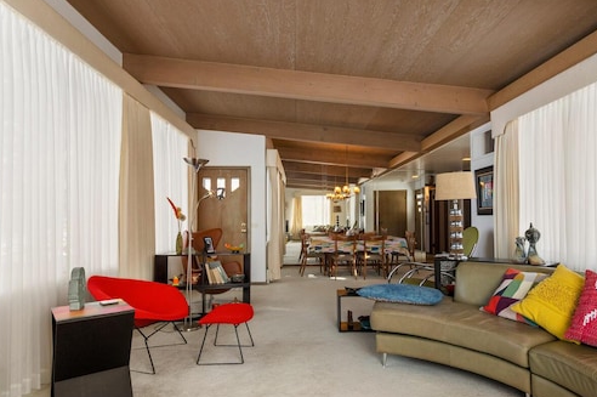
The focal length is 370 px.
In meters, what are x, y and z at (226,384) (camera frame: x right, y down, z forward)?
(-0.54, 1.40, 2.73)

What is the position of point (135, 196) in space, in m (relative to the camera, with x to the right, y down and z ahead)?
(-1.83, -0.02, 4.27)

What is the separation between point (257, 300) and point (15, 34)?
4.17 m

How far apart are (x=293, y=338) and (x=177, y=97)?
440 cm

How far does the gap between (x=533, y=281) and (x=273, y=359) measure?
226cm

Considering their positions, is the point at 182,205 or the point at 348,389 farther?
the point at 182,205

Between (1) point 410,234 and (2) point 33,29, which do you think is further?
(1) point 410,234

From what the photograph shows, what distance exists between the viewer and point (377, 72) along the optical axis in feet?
15.1

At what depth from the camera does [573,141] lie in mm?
3433

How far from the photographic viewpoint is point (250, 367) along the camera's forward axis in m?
3.03

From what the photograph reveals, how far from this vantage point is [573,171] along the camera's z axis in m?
3.43

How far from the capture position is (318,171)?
1336 cm

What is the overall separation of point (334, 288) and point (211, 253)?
2730 mm

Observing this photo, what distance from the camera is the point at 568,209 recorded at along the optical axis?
11.4 feet

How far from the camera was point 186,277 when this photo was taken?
4.66 meters

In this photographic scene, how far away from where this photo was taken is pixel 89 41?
345cm

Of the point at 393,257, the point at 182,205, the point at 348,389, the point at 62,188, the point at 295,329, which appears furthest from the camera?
the point at 393,257

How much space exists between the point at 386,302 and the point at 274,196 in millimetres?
4701

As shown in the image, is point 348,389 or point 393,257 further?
point 393,257

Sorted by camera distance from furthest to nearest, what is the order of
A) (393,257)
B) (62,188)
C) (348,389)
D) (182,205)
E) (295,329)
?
(393,257) → (182,205) → (295,329) → (62,188) → (348,389)

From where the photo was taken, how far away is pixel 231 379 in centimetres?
281

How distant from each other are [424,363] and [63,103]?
12.1ft

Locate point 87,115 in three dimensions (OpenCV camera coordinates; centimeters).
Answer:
(-190, -74, 351)
